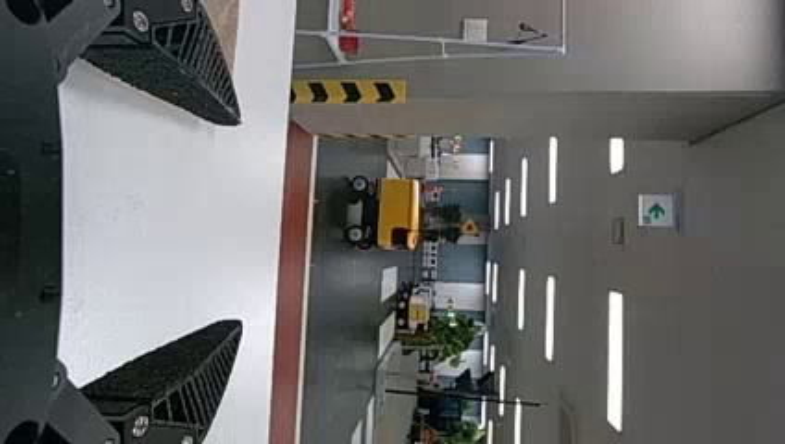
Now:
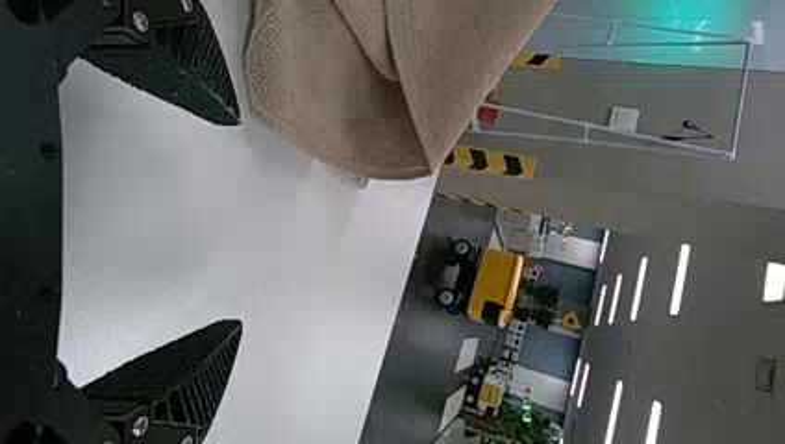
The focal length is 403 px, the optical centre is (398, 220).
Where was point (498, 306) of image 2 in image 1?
[405, 230]
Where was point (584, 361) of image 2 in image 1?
[492, 262]
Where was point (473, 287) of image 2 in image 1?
[378, 219]
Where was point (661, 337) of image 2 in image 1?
[545, 223]
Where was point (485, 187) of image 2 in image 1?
[365, 119]
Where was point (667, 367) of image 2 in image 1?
[554, 247]
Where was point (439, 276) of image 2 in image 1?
[344, 216]
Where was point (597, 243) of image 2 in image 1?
[485, 155]
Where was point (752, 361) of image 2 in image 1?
[609, 223]
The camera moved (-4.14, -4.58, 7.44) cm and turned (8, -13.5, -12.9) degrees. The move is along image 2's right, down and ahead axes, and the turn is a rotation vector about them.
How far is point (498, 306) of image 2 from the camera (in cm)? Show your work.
In image 1: (405, 230)
Lens distortion: small
Without the rotation = (405, 230) rotated by (-8, 13.5, 12.9) degrees = (493, 300)
Parallax in y = 300 - 306 = -6 px, too small to triangulate
Depth: about 393.2 cm
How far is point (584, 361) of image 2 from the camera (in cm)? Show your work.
In image 1: (492, 262)
Lens distortion: small
Without the rotation = (492, 262) rotated by (-8, 13.5, 12.9) degrees = (584, 360)
Parallax in y = 360 - 361 = -1 px, too small to triangulate
Depth: about 1254.8 cm
